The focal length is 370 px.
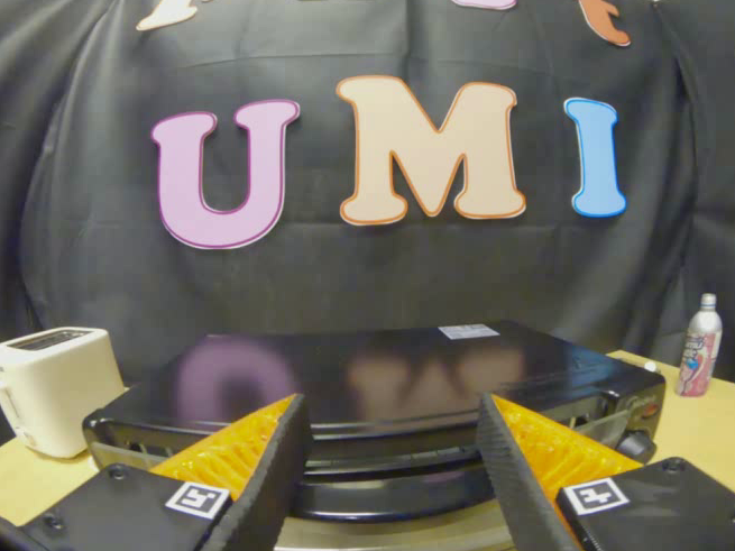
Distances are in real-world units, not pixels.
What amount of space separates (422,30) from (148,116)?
0.611 m

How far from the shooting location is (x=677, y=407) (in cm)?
38.3

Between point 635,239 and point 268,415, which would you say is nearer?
point 268,415

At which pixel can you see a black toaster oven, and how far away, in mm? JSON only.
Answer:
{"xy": [369, 375], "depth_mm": 231}

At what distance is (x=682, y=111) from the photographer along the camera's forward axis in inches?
26.13

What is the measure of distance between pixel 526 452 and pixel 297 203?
58.2 centimetres

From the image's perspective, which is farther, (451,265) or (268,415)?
(451,265)

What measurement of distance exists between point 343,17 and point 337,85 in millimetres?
230

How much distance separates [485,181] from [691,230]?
705mm

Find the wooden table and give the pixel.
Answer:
[718, 438]

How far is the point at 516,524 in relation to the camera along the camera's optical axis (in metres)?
0.075

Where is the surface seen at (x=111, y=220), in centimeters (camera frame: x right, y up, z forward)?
(-51.4, 11.7, 59.7)

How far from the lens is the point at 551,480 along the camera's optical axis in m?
0.077

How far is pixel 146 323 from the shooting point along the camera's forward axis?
2.017ft

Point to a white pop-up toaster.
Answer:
(49, 386)

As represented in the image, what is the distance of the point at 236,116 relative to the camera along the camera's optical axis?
599 mm

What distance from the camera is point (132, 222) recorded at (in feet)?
1.975

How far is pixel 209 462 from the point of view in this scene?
0.092 metres

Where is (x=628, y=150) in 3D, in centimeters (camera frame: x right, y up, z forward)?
(61.1, 33.6, 66.0)
